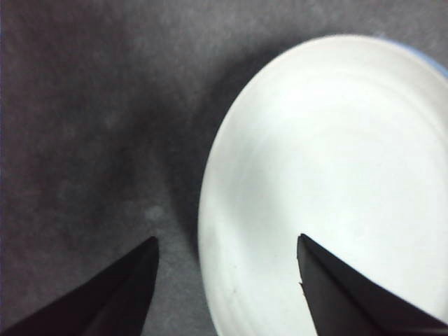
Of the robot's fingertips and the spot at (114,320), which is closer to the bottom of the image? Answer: the spot at (114,320)
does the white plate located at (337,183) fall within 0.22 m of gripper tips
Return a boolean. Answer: true
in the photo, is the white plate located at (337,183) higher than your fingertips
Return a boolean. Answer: true
